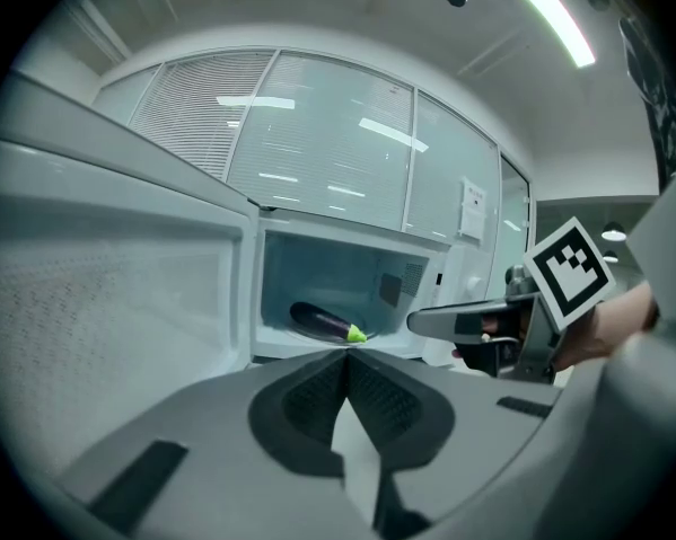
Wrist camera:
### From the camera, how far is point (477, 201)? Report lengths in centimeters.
It's roughly 112.8 cm from the lens.

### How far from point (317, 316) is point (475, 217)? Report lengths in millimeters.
They're about 1538 mm apart.

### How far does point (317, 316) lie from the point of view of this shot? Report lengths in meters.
It's about 0.307 m away.

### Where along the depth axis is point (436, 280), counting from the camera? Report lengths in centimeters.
Approximately 28.9 cm.

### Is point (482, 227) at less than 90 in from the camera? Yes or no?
Yes

